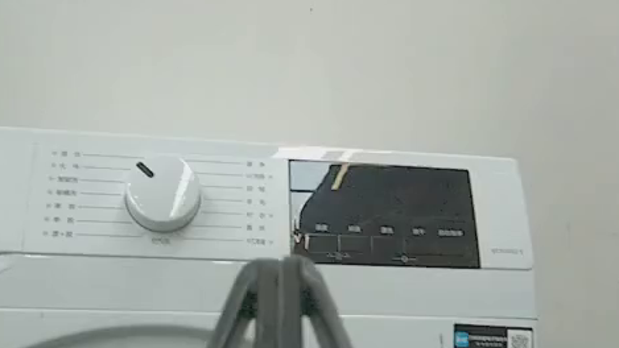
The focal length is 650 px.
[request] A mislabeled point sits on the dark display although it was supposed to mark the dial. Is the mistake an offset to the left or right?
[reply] right
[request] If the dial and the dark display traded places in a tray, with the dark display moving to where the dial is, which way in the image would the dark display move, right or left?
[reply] left
